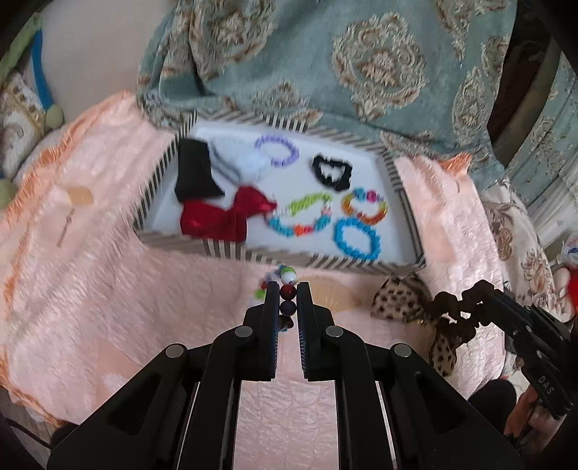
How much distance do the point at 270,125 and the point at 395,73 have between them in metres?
0.291

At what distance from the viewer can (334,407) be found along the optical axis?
16.1 centimetres

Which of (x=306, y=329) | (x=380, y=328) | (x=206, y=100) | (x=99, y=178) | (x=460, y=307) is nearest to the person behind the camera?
(x=306, y=329)

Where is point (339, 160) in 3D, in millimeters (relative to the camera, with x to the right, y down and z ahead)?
(82, -117, 323)

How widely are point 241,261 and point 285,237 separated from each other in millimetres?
57

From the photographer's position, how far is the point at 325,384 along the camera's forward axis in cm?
17.4

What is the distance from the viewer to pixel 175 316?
0.594ft

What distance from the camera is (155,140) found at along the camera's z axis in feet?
0.957

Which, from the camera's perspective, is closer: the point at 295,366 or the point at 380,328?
the point at 295,366

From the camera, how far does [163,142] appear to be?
0.949ft

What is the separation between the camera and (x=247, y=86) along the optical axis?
0.348 metres

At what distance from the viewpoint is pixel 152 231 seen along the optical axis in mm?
182

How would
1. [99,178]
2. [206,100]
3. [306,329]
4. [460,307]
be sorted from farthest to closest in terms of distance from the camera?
[206,100] → [99,178] → [460,307] → [306,329]

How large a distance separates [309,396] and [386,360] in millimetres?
143

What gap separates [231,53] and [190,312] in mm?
427

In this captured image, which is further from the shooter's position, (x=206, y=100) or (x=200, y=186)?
(x=206, y=100)

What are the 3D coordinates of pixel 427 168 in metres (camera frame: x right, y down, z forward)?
(0.294, -0.142, 0.380)

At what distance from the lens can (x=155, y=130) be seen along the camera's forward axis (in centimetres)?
31.0

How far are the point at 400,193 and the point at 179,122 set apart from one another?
380mm

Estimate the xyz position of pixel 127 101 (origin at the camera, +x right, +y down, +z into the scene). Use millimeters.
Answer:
(-323, -276, 304)

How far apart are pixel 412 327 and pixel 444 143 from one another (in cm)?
48.4

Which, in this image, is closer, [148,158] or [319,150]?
[148,158]

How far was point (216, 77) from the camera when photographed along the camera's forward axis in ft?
1.074
